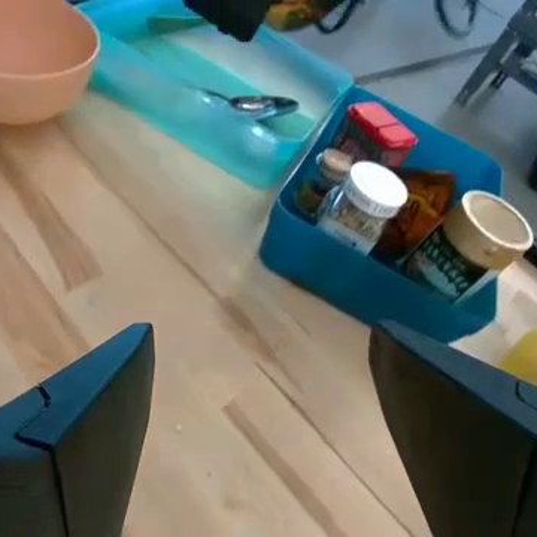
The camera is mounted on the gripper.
Input: Does the left side of the frame lie nearer to the white-capped jar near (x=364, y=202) than the right side does?
Output: No.
Input: Which half of the photo would you search to find the white-capped jar, left or right?
Output: Right.
